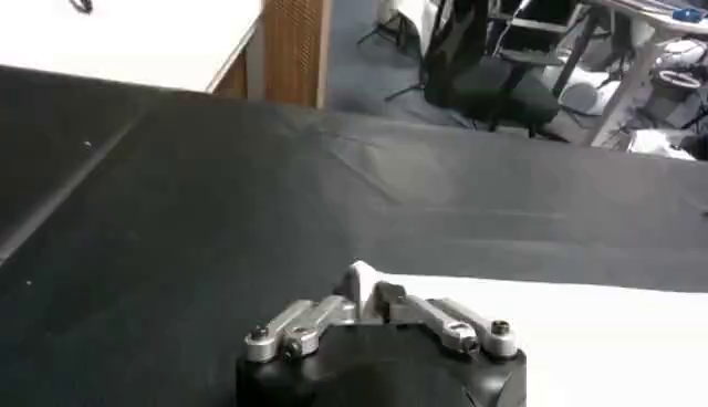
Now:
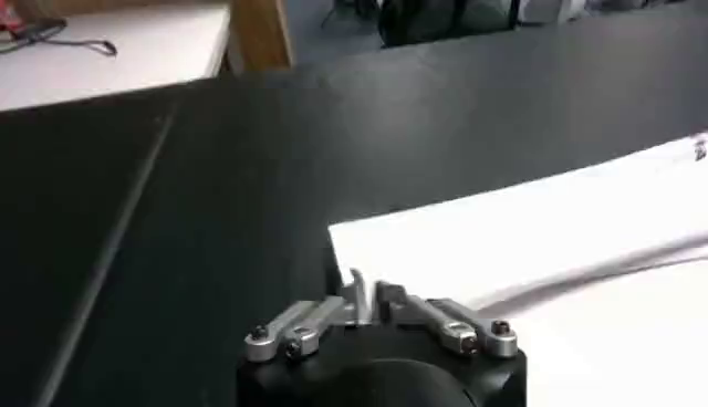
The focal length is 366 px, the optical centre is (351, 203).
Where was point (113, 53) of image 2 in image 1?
[87, 10]
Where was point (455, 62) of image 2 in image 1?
[569, 183]
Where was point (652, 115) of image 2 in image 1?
out of view
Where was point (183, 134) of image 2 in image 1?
[111, 184]
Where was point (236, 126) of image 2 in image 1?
[206, 198]
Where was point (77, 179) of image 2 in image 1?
out of view
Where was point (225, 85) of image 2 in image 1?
[217, 110]
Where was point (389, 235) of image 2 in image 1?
out of view
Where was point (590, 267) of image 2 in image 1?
out of view
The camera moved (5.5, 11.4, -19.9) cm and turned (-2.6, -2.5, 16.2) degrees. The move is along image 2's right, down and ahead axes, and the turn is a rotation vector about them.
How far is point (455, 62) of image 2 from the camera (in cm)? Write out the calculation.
Same point in image 1: (569, 183)
Lens distortion: small
With the camera's turn undone = (569, 183) rotated by (2.6, 2.5, -16.2) degrees = (575, 101)
Disparity in x = 575 - 455 = 120 px
Pixels from centre = 575 - 351 = 224 px
Depth = (focal length * move right - pixels from centre * move ahead) / disparity = (366 * 5.5 - 224 * (-19.9)) / 120 = (2013 - (-4457.6)) / 120 = 6470.6 / 120 = 53.9 cm
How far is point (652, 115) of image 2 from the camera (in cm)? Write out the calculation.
Same point in image 1: out of view, so can't triangulate
Estimated depth: about 39.2 cm
